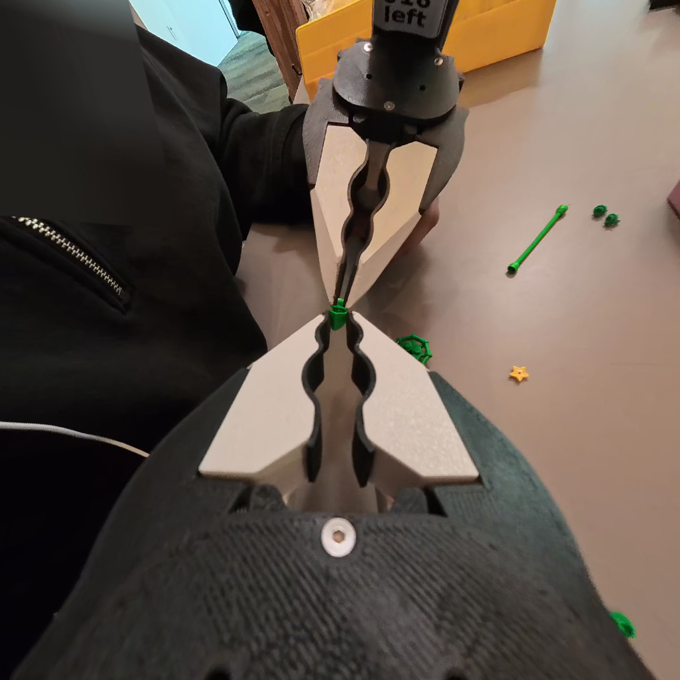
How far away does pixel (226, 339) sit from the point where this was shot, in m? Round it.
0.23 m.
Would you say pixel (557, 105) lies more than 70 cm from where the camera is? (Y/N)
N.
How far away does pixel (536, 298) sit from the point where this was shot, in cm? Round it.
20 cm.
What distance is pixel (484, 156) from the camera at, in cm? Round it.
28 cm.
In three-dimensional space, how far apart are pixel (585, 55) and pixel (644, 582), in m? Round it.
0.46 m.
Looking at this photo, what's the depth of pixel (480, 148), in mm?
287 mm.
